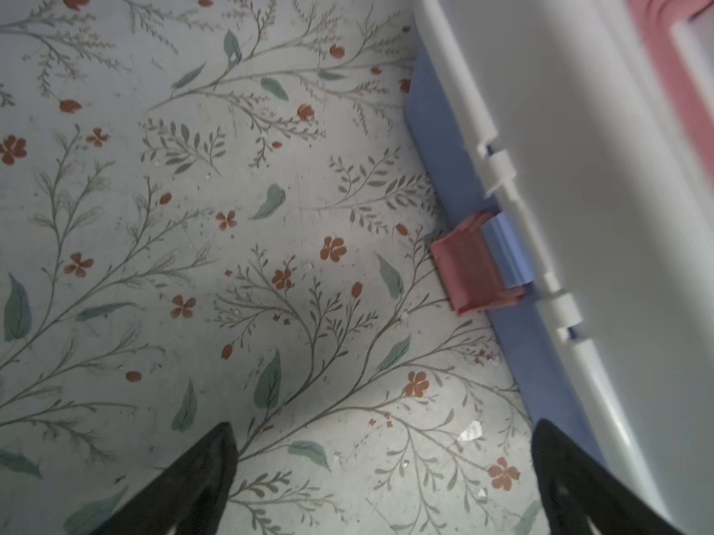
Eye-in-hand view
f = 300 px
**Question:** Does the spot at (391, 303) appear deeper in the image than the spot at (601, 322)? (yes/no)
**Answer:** yes

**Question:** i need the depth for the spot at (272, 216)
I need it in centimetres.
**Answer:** 20.0

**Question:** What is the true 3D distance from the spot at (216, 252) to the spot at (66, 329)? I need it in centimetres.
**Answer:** 8.6

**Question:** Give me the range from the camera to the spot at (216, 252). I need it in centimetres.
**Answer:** 19.4

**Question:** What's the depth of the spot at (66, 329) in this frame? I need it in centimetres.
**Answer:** 18.3

